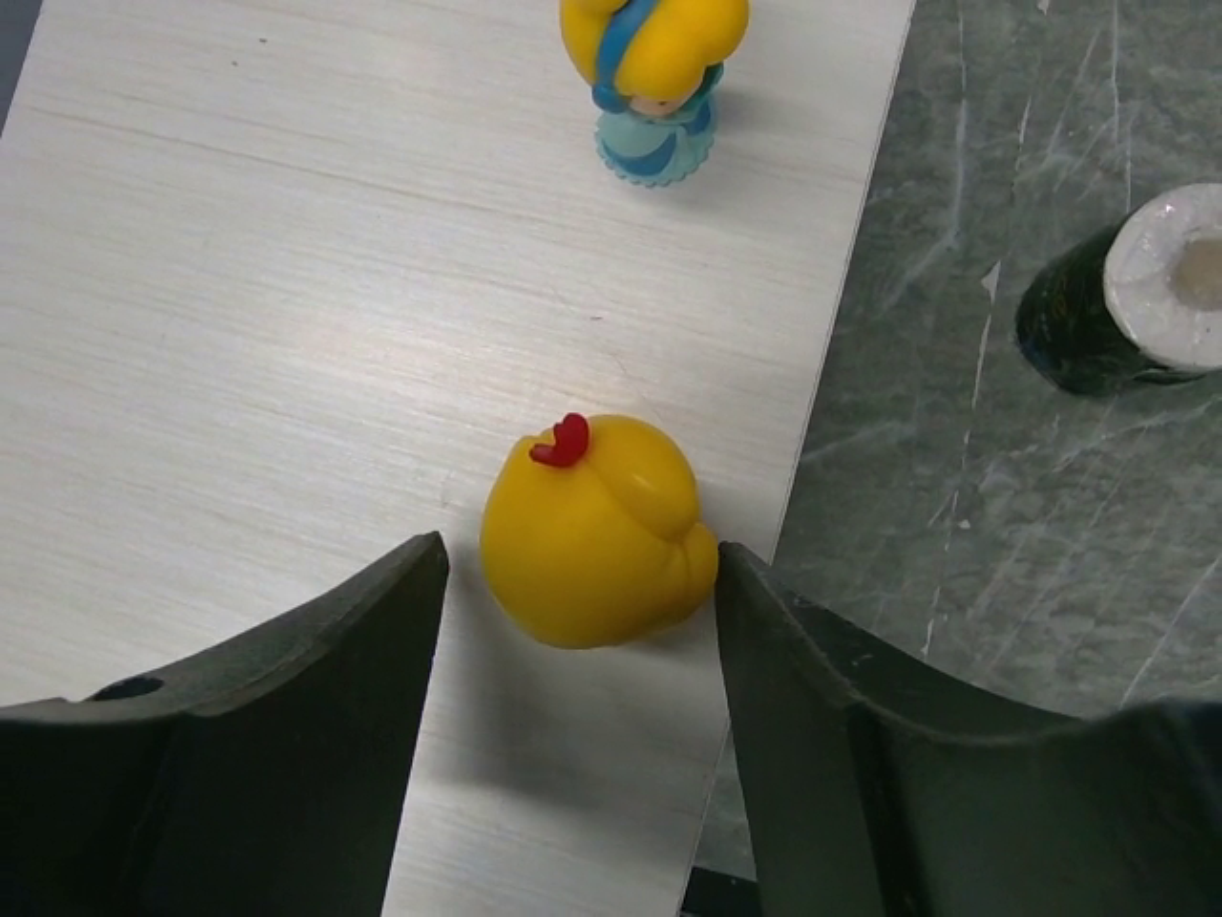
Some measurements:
<question>Let me know whether the yellow toy seen at (596, 545) exceeds 10 centimeters in width.</question>
<answer>No.</answer>
<question>How far off is the yellow toy seen at (596, 545) from whoever took this picture in cm? Leave out the unit.</question>
<answer>12.6</answer>
